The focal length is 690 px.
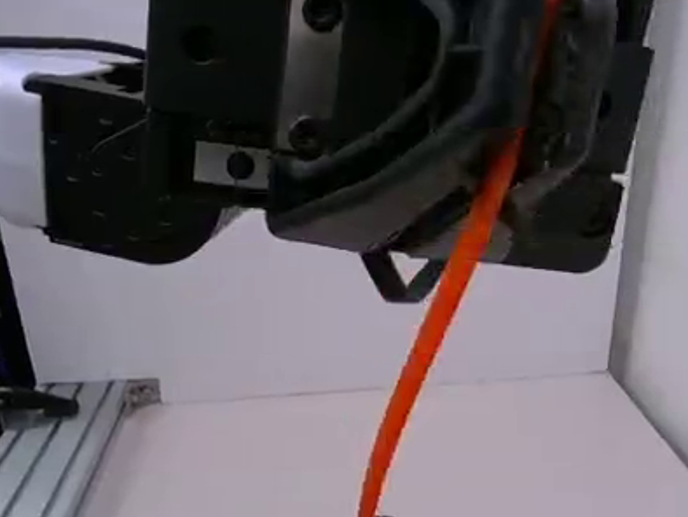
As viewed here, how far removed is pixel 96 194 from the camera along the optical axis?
229mm

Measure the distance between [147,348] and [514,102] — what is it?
34.47 inches

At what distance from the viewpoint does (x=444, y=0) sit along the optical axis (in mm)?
74

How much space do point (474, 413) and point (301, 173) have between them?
79.4cm

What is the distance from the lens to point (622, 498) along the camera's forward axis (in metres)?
0.698

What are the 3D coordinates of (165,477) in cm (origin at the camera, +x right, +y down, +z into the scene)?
(-20.2, 24.8, 76.0)

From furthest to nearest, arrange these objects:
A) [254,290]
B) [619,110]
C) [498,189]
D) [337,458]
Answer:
[254,290] > [337,458] > [619,110] > [498,189]

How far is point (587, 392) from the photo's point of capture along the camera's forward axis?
899mm

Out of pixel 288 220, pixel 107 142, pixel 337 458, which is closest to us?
pixel 288 220

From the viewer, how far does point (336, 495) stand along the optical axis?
720 mm

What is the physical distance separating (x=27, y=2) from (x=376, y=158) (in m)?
0.772

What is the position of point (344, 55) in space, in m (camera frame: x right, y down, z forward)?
(0.000, -0.034, 0.116)

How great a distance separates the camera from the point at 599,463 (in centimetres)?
75.7

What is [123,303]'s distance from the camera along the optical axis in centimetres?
86.3

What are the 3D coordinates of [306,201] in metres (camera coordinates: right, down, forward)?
(-0.006, -0.009, 0.116)

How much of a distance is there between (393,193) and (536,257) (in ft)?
0.211

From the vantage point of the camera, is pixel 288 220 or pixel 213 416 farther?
pixel 213 416

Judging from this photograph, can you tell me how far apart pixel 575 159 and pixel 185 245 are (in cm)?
18.2

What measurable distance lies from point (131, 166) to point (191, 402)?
73.5 centimetres

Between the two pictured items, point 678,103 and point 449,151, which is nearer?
point 449,151

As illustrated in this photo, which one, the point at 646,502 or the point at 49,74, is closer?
the point at 49,74

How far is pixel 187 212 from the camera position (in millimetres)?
223

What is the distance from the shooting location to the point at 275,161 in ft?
0.413
